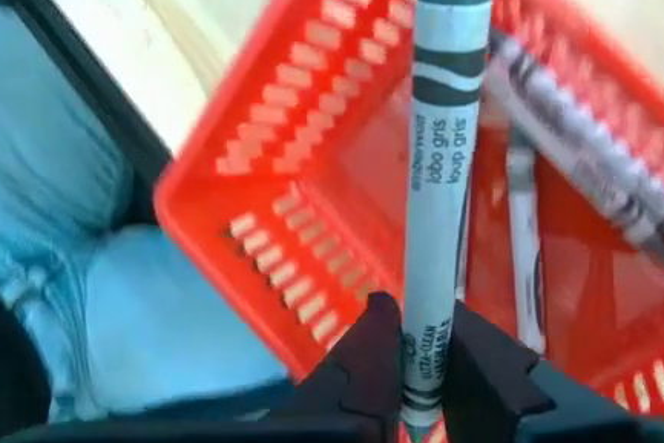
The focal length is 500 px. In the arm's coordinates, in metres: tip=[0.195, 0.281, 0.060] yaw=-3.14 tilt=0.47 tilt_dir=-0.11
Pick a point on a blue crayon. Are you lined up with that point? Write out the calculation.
Blue crayon: pixel (451, 31)
Spot straight below the gripper: (497, 235)
Offset right in the image ≈ 0.015 m, after correcting for the viewing angle (in raw pixels, the point is left of the landing spot)
Offset up in the image ≈ 0.055 m
Image right, in the arm's axes = (cos(yaw), sin(yaw)) = (cos(-3.14), sin(-3.14)) = (-1.000, -0.002)
Image up, in the arm's axes = (-sin(yaw), cos(yaw)) = (0.002, -1.000)
Move = offset right × image right + offset up × image up = 0.015 × (-1.000, -0.002) + 0.055 × (0.002, -1.000) = (-0.015, -0.055) m
Target = tip + move = (0.195, 0.281) + (-0.015, -0.055) = (0.180, 0.226) m
Distance to move = √((-0.015)² + (-0.055)²) = 0.057 m
Lined up (within 0.02 m)? 0.057 ≥ 0.02, so no
